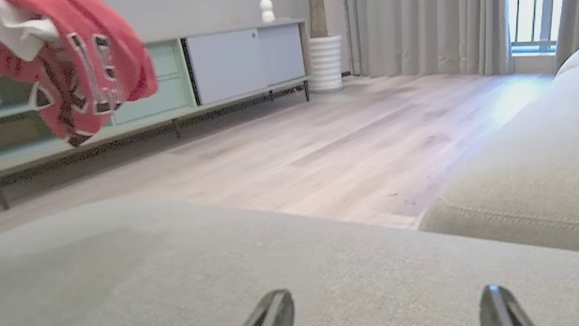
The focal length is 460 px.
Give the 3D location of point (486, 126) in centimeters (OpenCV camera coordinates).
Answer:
(91.9, -18.5, 213.5)

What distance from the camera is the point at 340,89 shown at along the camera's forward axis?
3.60 metres

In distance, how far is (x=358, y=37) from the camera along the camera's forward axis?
4.11 m

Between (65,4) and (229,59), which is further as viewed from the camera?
(229,59)

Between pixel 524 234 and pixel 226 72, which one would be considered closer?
pixel 524 234

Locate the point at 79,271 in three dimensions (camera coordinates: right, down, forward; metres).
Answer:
(-0.176, 0.093, 0.417)

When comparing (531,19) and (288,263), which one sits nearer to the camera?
(288,263)

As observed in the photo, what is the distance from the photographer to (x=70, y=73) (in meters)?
0.40

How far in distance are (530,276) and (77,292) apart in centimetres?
34.0

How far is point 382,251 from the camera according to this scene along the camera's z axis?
36.3 cm

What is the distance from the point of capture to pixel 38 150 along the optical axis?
2040 millimetres

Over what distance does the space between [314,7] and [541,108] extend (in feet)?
9.39

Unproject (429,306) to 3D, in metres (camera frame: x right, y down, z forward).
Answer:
(0.085, 0.087, 0.269)

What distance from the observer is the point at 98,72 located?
1.321ft

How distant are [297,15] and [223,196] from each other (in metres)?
2.31

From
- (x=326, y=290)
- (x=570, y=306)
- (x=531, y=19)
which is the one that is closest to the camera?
(x=570, y=306)

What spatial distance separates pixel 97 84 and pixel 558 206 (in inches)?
17.87

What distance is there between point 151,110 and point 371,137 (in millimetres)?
1020

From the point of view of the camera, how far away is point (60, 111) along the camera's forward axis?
0.41 m

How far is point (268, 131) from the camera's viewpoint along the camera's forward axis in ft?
8.58

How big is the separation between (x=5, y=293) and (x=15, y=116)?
193.4 centimetres

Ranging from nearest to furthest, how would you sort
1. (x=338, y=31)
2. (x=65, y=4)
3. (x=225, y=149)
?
(x=65, y=4) < (x=225, y=149) < (x=338, y=31)

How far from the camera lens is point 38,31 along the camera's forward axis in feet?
1.22
